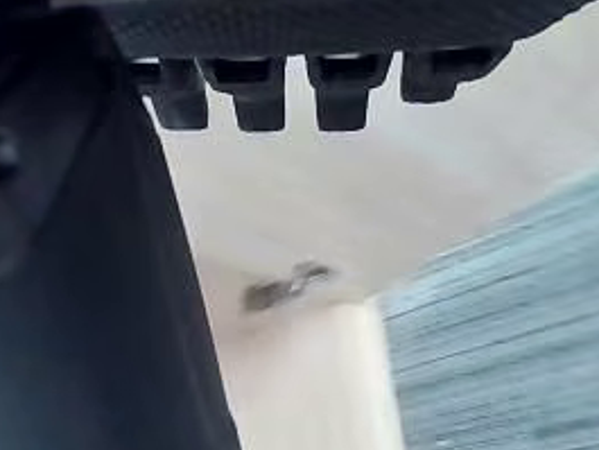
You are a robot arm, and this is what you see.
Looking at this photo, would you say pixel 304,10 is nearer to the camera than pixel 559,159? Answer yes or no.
yes
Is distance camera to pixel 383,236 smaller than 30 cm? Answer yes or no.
no
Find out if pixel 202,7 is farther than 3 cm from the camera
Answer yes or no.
yes
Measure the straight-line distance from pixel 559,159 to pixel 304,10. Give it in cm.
Estimated: 61.6 cm.
